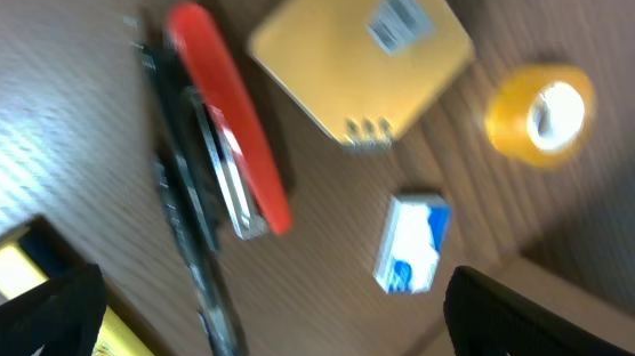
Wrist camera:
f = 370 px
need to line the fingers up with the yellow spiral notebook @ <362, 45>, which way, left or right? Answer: Right
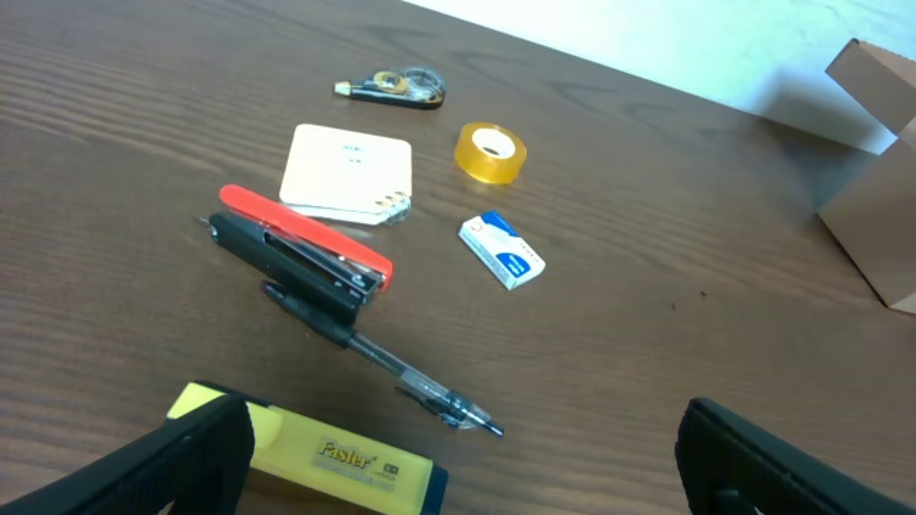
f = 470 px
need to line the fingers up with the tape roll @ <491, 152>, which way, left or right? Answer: Right
